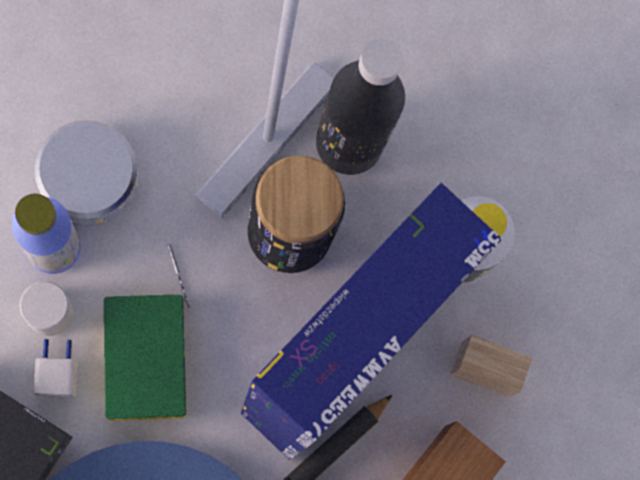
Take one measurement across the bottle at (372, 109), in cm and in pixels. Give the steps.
Actual size ≈ 5.8 cm
Edge pixels: (329, 90), (396, 121)
Size in pixels = √((396 - 329)² + (121 - 90)²) = 74 px
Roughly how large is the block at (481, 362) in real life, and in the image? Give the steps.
Actual size ≈ 5.8 cm
Edge pixels: (458, 353), (524, 379)
Size in pixels = √((524 - 458)² + (379 - 353)²) = 71 px
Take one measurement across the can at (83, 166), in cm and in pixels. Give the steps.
Actual size ≈ 8.7 cm
Edge pixels: (50, 135), (127, 206)
Size in pixels = √((127 - 50)² + (206 - 135)²) = 105 px
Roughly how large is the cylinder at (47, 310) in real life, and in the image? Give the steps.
Actual size ≈ 4.5 cm
Edge pixels: (31, 286), (61, 331)
Size in pixels = √((61 - 31)² + (331 - 286)²) = 54 px
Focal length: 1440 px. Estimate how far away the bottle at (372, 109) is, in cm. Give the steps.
Distance = focal length × actual size / size in pixels = 1440 × 5.8 / 74 = 112.9 cm
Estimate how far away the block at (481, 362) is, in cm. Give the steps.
Distance = focal length × actual size / size in pixels = 1440 × 5.8 / 71 = 117.6 cm
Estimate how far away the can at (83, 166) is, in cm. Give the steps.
Distance = focal length × actual size / size in pixels = 1440 × 8.7 / 105 = 119.3 cm
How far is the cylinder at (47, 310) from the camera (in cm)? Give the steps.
Distance = focal length × actual size / size in pixels = 1440 × 4.5 / 54 = 120.0 cm
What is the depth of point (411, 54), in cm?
128.0
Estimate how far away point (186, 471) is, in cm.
117.9
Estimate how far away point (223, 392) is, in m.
1.208
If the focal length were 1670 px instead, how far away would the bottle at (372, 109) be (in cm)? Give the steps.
Distance = focal length × actual size / size in pixels = 1670 × 5.8 / 74 = 130.9 cm
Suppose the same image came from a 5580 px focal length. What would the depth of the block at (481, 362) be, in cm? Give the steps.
Distance = focal length × actual size / size in pixels = 5580 × 5.8 / 71 = 455.8 cm
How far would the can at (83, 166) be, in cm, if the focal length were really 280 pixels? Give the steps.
Distance = focal length × actual size / size in pixels = 280 × 8.7 / 105 = 23.2 cm
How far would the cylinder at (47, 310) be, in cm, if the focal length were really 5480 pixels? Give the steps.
Distance = focal length × actual size / size in pixels = 5480 × 4.5 / 54 = 456.7 cm
